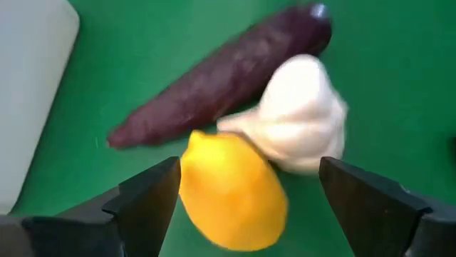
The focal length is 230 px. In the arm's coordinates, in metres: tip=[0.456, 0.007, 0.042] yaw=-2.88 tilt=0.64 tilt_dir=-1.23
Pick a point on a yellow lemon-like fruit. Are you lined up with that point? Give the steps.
Yellow lemon-like fruit: pixel (231, 193)
Spot straight below the gripper: (251, 171)
Error right in the image ≈ -0.010 m
Error up in the image ≈ -0.010 m
Image right, in the arm's axes = (cos(yaw), sin(yaw)) = (cos(-2.88), sin(-2.88)) = (-0.966, -0.259)
Image up, in the arm's axes = (-sin(yaw), cos(yaw)) = (0.259, -0.966)
Move = error right × image right + error up × image up = -0.010 × (-0.966, -0.259) + (-0.010) × (0.259, -0.966) = (0.007, 0.012) m
Target = tip + move = (0.456, 0.007) + (0.007, 0.012) = (0.463, 0.019) m
Distance to move = √(0.007² + 0.012²) = 0.014 m
Lined up (within 0.02 m)? 0.014 < 0.02, so yes
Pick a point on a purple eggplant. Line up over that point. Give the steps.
Purple eggplant: pixel (226, 79)
Spot straight below the gripper: (251, 171)
Error right in the image ≈ -0.013 m
Error up in the image ≈ 0.055 m
Image right, in the arm's axes = (cos(yaw), sin(yaw)) = (cos(-2.88), sin(-2.88)) = (-0.966, -0.259)
Image up, in the arm's axes = (-sin(yaw), cos(yaw)) = (0.259, -0.966)
Move = error right × image right + error up × image up = -0.013 × (-0.966, -0.259) + 0.055 × (0.259, -0.966) = (0.027, -0.050) m
Target = tip + move = (0.456, 0.007) + (0.027, -0.050) = (0.483, -0.043) m
Distance to move = √(0.027² + (-0.050)²) = 0.057 m
Lined up before the move (within 0.02 m)? 0.057 ≥ 0.02, so no
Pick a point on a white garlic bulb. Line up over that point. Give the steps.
White garlic bulb: pixel (293, 125)
Spot straight below the gripper: (251, 171)
Error right in the image ≈ 0.020 m
Error up in the image ≈ 0.021 m
Image right, in the arm's axes = (cos(yaw), sin(yaw)) = (cos(-2.88), sin(-2.88)) = (-0.966, -0.259)
Image up, in the arm's axes = (-sin(yaw), cos(yaw)) = (0.259, -0.966)
Move = error right × image right + error up × image up = 0.020 × (-0.966, -0.259) + 0.021 × (0.259, -0.966) = (-0.014, -0.025) m
Target = tip + move = (0.456, 0.007) + (-0.014, -0.025) = (0.442, -0.018) m
Distance to move = √((-0.014)² + (-0.025)²) = 0.029 m
Lined up before the move (within 0.02 m)? 0.029 ≥ 0.02, so no
